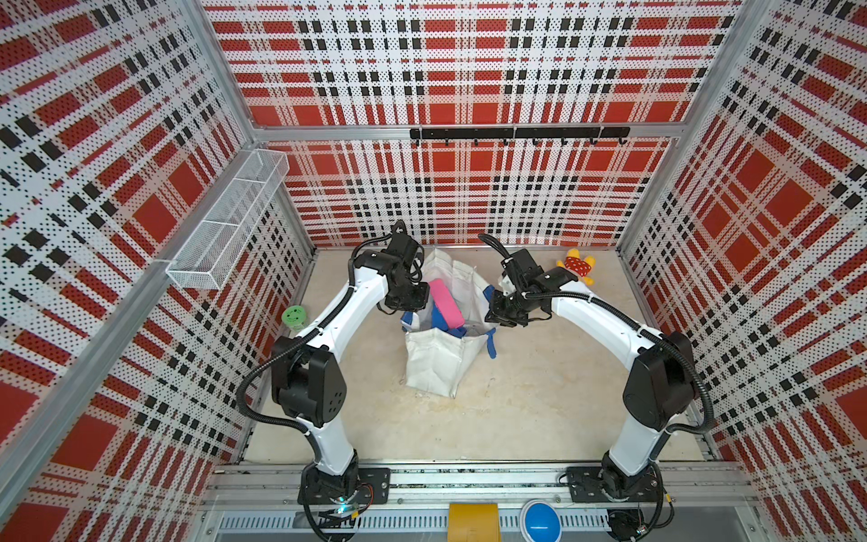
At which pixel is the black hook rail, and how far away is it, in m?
(527, 135), 0.926 m
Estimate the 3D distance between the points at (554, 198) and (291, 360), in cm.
94.7
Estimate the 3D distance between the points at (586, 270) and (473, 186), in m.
0.471
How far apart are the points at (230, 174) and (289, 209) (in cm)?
28.0
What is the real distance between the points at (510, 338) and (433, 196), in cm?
53.1
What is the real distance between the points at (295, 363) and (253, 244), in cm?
59.9
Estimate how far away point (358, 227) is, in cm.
121.6
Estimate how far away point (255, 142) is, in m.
0.910
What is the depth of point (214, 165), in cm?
79.2
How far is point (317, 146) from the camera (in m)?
0.960
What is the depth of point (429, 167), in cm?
103.0
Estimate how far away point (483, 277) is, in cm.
85.9
